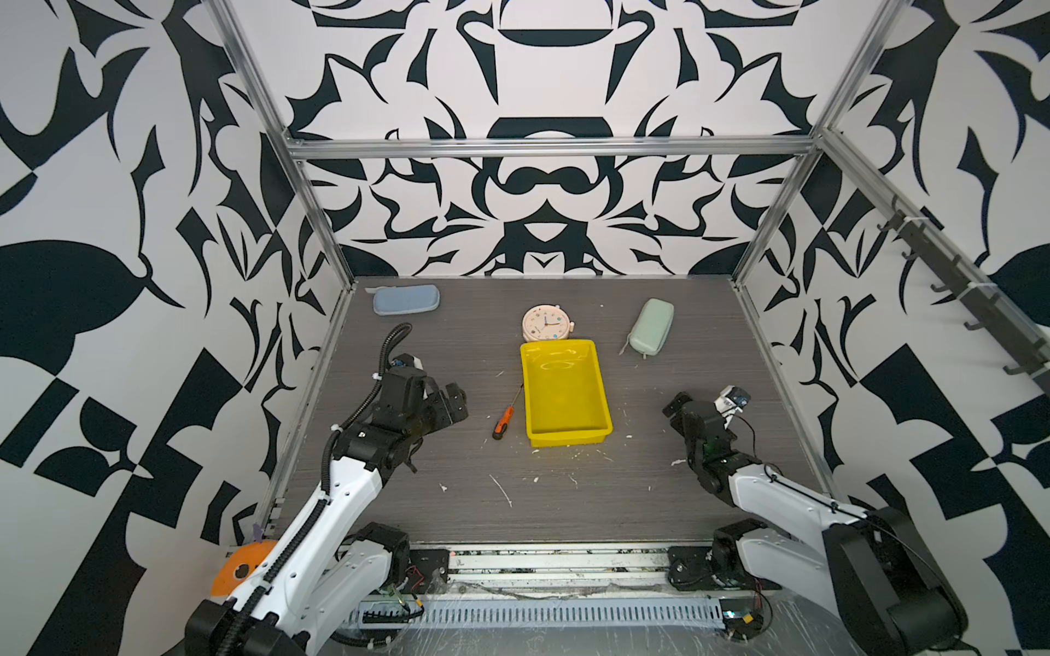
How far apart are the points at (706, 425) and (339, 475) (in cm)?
55.5
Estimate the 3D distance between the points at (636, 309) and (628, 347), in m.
0.14
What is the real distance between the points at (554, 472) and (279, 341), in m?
0.69
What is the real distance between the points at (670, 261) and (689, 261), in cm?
5.5
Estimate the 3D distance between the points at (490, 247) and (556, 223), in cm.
20.3
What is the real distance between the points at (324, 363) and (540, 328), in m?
0.58
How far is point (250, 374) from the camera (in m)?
0.86
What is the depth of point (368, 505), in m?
0.53
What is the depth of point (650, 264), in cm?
125.2
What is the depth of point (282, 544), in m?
0.45
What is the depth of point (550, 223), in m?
1.15
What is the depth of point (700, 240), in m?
1.18
